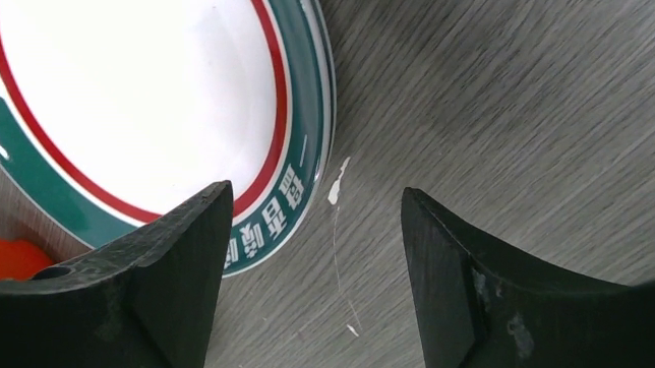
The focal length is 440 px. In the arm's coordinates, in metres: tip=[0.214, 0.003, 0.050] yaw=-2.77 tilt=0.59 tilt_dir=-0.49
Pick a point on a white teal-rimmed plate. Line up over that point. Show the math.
White teal-rimmed plate: at (127, 29)
Spot straight below the gripper: (354, 150)
Error right in the picture ≈ -0.104 m
Error up in the picture ≈ 0.043 m
Picture right, in the arm's axes = (cos(yaw), sin(yaw)) = (cos(-2.77), sin(-2.77)) = (-0.932, -0.363)
Picture up, in the arm's axes = (-sin(yaw), cos(yaw)) = (0.363, -0.932)
Move = error right × picture right + error up × picture up = -0.104 × (-0.932, -0.363) + 0.043 × (0.363, -0.932) = (0.113, -0.002) m
Target = tip + move = (0.214, 0.003) + (0.113, -0.002) = (0.327, 0.001) m
Distance to move = √(0.113² + (-0.002)²) = 0.113 m
Lined up before moving (within 0.02 m)? 0.113 ≥ 0.02, so no
